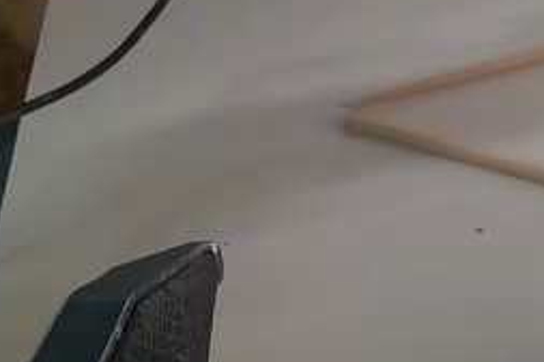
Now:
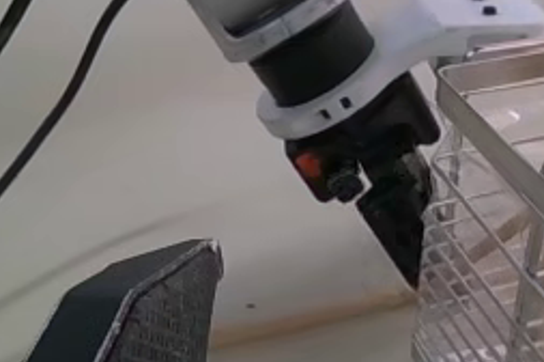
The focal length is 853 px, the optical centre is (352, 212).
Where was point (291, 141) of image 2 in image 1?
moved
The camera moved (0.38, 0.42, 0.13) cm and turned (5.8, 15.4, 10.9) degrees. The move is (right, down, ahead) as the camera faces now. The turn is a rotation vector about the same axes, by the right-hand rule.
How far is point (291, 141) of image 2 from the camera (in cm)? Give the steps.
Same point in image 1: it moved, so can't triangulate
Depth by eye ≈ 34.7 cm
